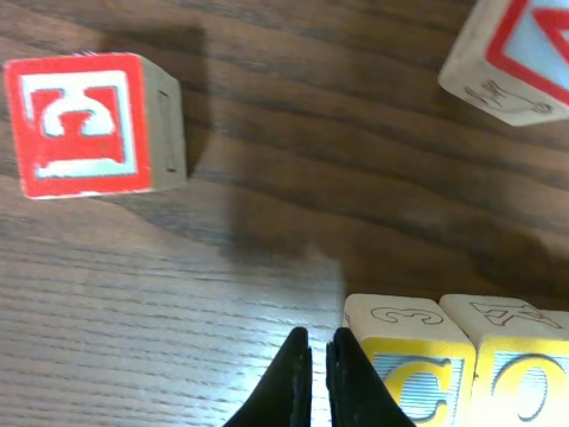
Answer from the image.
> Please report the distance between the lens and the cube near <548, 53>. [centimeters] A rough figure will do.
The cube near <548, 53> sits about 8 centimeters away.
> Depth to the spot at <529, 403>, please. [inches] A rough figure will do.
About 3 inches from the camera.
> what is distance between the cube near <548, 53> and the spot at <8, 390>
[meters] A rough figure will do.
I'd say 0.18 meters.
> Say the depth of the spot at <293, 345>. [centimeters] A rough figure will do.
Looks like 8 centimeters.
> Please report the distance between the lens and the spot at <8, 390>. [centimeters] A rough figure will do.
About 13 centimeters from the camera.
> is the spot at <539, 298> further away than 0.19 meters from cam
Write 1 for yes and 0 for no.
0
